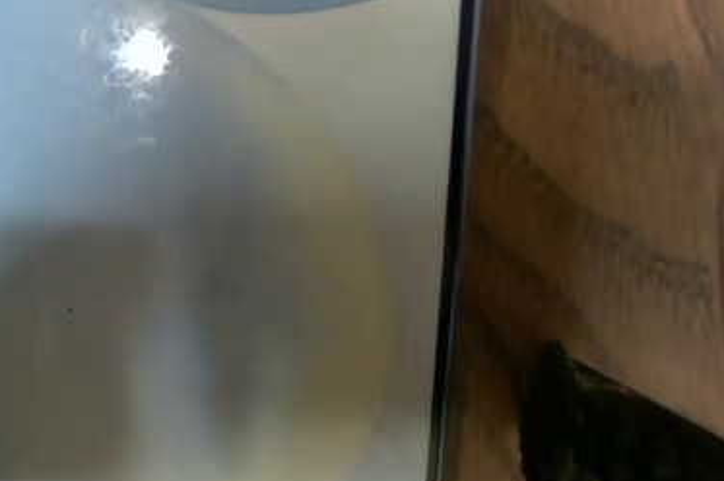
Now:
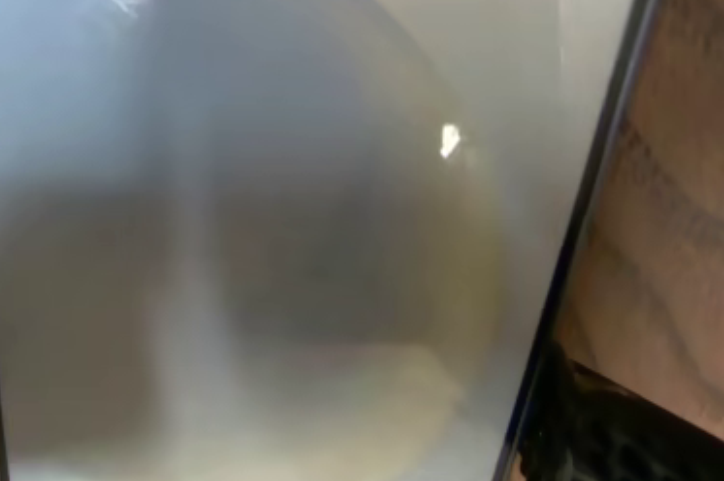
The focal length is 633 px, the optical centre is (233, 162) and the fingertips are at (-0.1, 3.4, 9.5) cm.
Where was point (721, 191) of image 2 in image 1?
[604, 192]
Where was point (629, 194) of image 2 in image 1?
[517, 202]
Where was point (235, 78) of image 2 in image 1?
[121, 111]
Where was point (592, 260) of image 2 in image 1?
[496, 270]
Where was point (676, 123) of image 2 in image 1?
[546, 128]
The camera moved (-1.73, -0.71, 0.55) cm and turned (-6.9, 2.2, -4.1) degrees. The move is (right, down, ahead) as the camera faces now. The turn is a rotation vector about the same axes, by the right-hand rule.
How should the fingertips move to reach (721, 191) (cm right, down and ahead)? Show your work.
In image 1: (604, 192)
Lens distortion: small
Corrected for the turn = (604, 192) rotated by (6.9, -2.2, 4.1) degrees = (571, 141)
Shift in x = 571 - 721 = -150 px
Pixels from centre = 571 - 233 = 338 px
Depth = (focal length * move right - pixels from centre * move ahead) / shift = (633 * (-1.73) - 338 * 0.55) / (-150) = (-1095.09 - 185.9) / (-150) = -1280.99 / (-150) = 8.5 cm
Right of the camera = (x - centre x) * depth / focal length = (721 - 233) * 8.5 / 633 = 6.6 cm
Down from the camera = (y - centre y) * depth / focal length = (191 - 162) * 8.5 / 633 = 0.4 cm
From the fingertips = (right, down, depth) - fingertips = (6.6, 0.4, 8.5) - (-0.1, 3.4, 9.5) = (6.7, -3.0, -1.0) cm
If I closed now, would that point be between the fingertips? no
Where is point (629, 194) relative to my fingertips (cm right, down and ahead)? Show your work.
In image 1: (517, 202)
Lens distortion: small
Corrected for the turn = (517, 202) rotated by (6.9, -2.2, 4.1) degrees = (487, 145)
Shift in x = 487 - 629 = -142 px
Pixels from centre = 487 - 233 = 254 px
Depth = (focal length * move right - pixels from centre * move ahead) / shift = (633 * (-1.73) - 254 * 0.55) / (-142) = (-1095.09 - 139.7) / (-142) = -1234.79 / (-142) = 8.7 cm
Right of the camera = (x - centre x) * depth / focal length = (629 - 233) * 8.7 / 633 = 5.4 cm
Down from the camera = (y - centre y) * depth / focal length = (194 - 162) * 8.7 / 633 = 0.4 cm
From the fingertips = (right, down, depth) - fingertips = (5.4, 0.4, 8.7) - (-0.1, 3.4, 9.5) = (5.5, -3.0, -0.8) cm
If I closed now, would that point be between the fingertips? no
